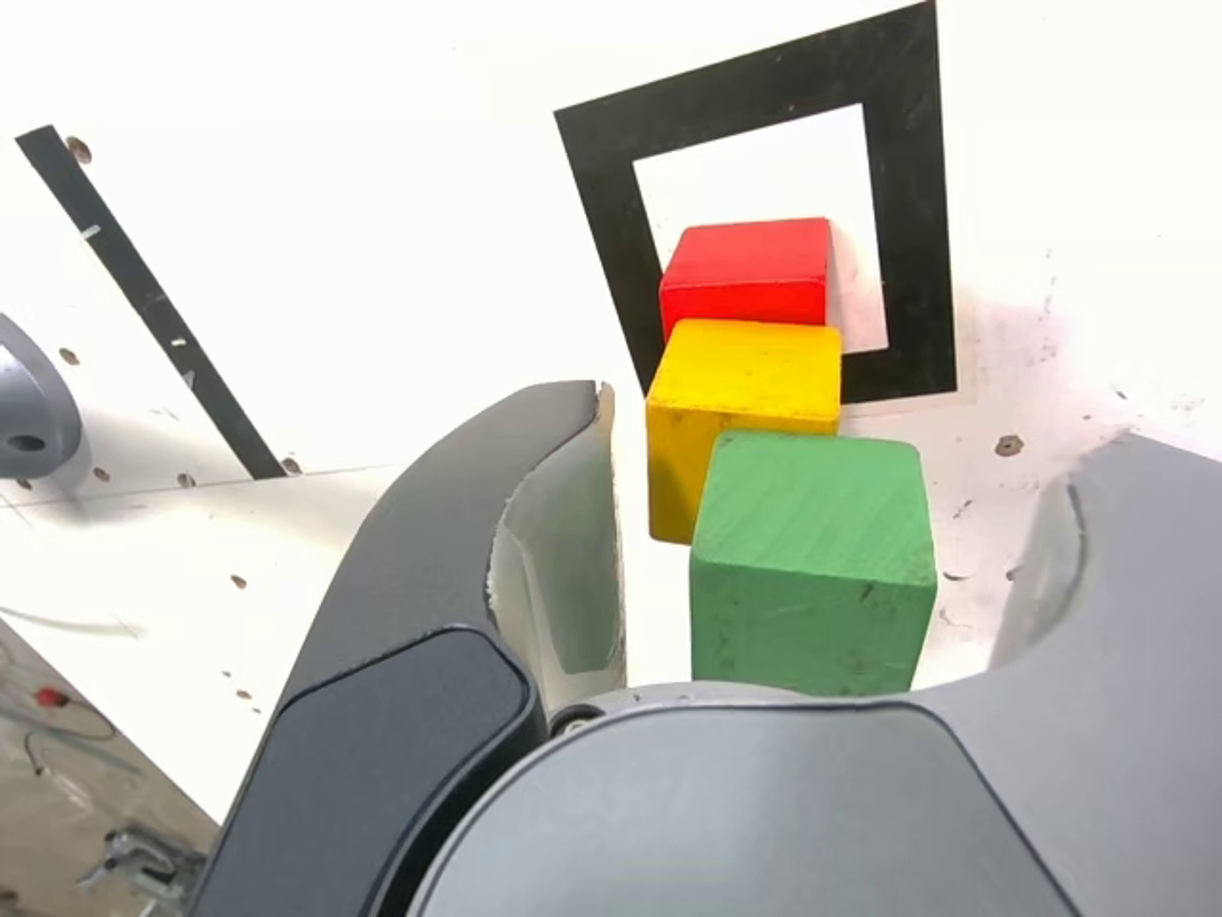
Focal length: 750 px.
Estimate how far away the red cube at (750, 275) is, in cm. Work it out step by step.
Actual size ≈ 4.0 cm
Opposite edges: (661, 285), (828, 268)
Size in pixels = √((828 - 661)² + (285 - 268)²) = 168 px
Depth = focal length · actual size / size in pixels = 750 · 4.0 / 168 = 17.9 cm
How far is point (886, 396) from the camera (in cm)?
23.1
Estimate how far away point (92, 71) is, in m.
0.231
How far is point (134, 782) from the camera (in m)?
2.758
